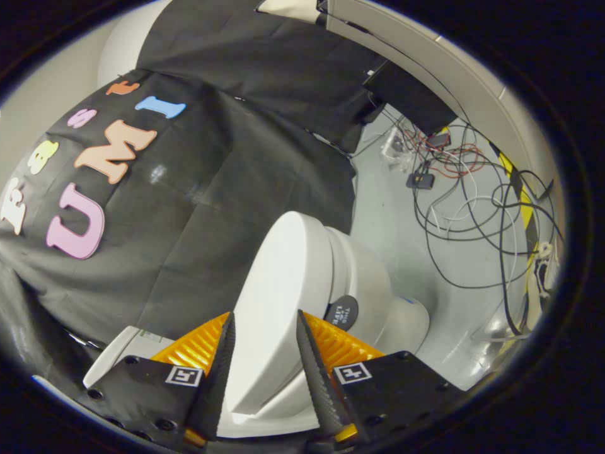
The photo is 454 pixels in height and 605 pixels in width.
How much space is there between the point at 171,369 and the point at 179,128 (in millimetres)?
1062

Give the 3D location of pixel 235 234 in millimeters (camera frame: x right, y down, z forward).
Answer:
(-255, 34, 758)

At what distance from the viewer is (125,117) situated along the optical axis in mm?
600

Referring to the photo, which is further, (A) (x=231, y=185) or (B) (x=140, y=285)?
(A) (x=231, y=185)

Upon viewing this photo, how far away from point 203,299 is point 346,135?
1.27 meters

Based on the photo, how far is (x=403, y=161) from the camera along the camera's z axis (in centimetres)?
73.7

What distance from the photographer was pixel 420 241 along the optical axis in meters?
0.54

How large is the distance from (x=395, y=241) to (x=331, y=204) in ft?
1.40

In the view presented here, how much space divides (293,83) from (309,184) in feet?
2.28

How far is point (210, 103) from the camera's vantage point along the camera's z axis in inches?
34.60

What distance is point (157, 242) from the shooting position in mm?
612

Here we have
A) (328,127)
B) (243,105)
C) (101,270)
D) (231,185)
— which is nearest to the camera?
(101,270)

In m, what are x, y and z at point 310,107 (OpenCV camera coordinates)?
(0.080, -0.810, 1.034)

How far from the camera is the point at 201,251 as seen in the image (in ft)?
2.23

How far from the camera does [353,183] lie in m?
1.12

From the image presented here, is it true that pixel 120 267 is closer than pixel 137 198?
Yes

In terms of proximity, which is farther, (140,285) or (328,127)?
(328,127)

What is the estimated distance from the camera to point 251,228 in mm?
797

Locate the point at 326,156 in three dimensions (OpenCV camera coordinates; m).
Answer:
(0.144, -0.452, 1.102)

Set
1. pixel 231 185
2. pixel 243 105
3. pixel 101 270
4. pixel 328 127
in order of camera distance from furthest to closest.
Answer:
pixel 328 127
pixel 243 105
pixel 231 185
pixel 101 270

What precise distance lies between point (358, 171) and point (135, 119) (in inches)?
49.69

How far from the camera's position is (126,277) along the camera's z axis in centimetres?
51.5

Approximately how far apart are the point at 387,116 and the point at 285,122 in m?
0.59
